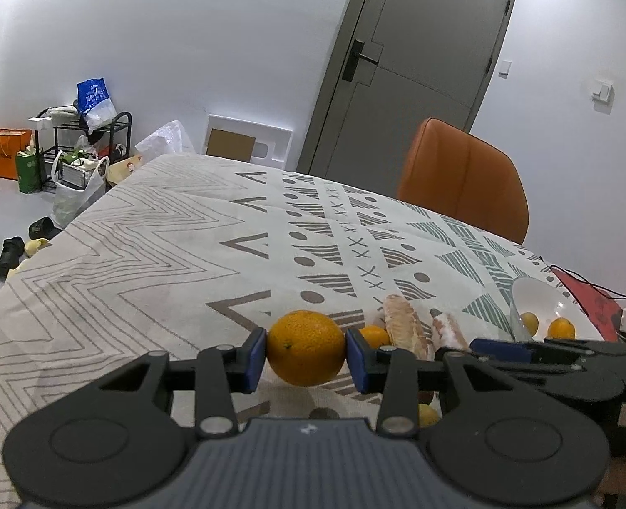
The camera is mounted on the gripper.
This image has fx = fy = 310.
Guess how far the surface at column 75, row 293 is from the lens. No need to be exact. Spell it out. six inches
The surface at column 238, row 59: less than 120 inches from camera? yep
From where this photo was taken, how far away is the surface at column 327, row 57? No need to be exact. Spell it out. fifty-two inches
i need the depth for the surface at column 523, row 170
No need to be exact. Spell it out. forty-four inches
